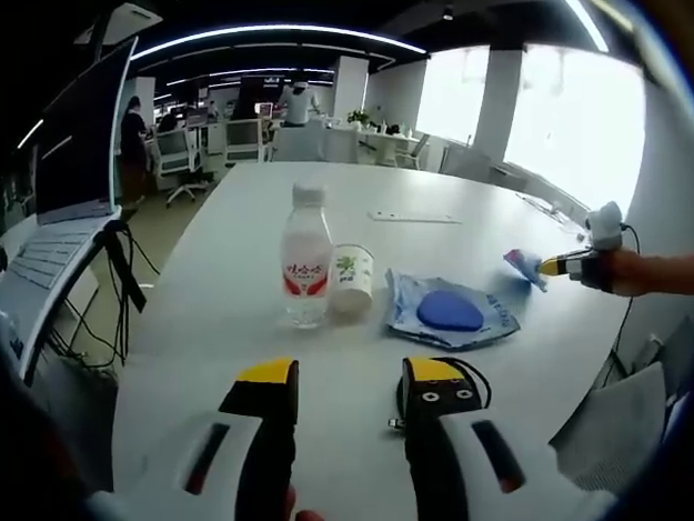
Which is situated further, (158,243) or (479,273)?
(158,243)

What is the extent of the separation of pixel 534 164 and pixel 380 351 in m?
3.06

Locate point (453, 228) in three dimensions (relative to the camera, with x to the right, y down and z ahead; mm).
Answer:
(292, -88, 592)

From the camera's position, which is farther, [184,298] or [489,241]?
[489,241]

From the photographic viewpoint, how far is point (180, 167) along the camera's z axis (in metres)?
2.02

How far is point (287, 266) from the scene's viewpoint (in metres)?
0.23

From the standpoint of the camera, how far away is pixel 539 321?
1.050 ft

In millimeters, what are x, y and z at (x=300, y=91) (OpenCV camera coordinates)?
(-523, -1854, 2060)

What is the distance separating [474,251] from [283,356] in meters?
0.47

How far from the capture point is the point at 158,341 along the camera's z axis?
0.714 feet

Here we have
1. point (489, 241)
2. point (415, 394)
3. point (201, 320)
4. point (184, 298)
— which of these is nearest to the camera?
point (415, 394)

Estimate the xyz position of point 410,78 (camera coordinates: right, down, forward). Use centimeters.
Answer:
(140.8, -410.3, 396.8)

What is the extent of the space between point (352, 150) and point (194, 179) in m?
2.43

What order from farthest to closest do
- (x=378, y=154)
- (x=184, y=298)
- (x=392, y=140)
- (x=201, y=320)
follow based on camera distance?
(x=378, y=154) → (x=392, y=140) → (x=184, y=298) → (x=201, y=320)

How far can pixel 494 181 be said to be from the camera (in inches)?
82.63

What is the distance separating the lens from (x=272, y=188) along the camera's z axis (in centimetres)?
68.2

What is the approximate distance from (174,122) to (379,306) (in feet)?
9.23

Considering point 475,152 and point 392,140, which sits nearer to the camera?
point 475,152

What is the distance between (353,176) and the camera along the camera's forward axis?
87.3cm

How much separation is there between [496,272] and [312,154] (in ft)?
3.26

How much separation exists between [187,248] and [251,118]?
8.178ft

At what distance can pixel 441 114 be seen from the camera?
3.39 meters

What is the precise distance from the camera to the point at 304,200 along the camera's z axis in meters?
0.20
